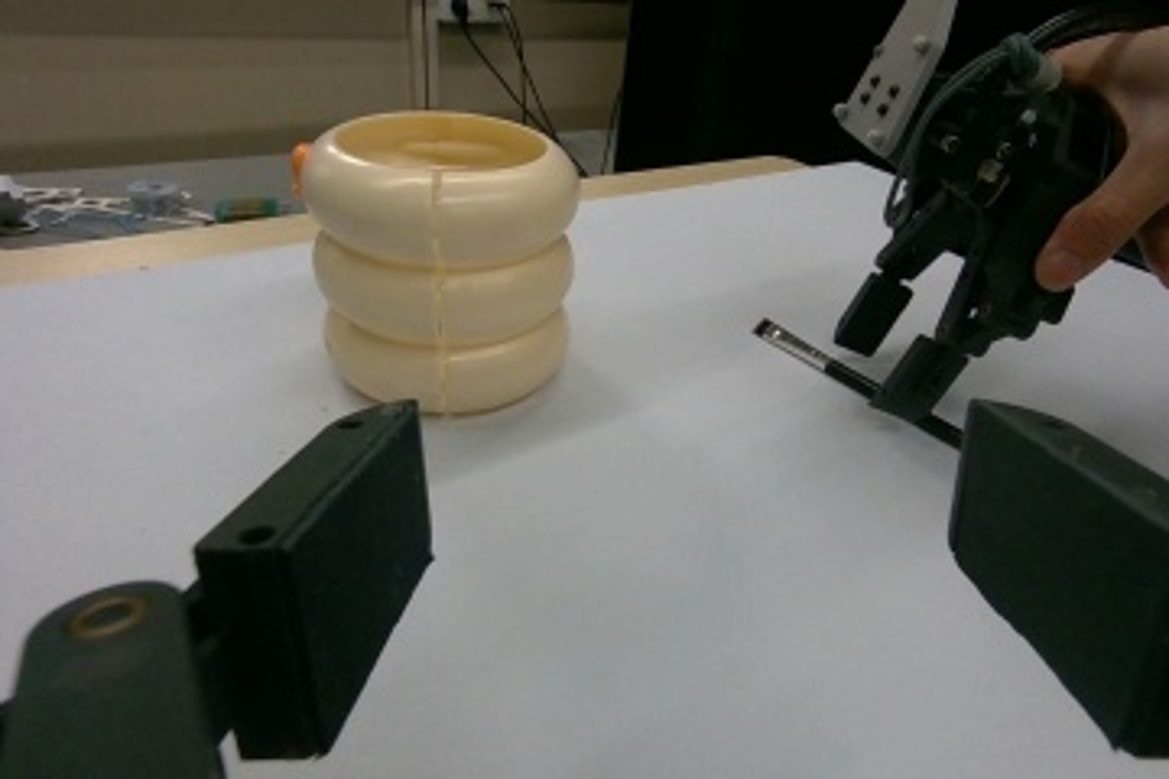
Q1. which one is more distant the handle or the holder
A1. The handle is farther.

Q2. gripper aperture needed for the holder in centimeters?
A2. 9.9 centimetres, roughly.

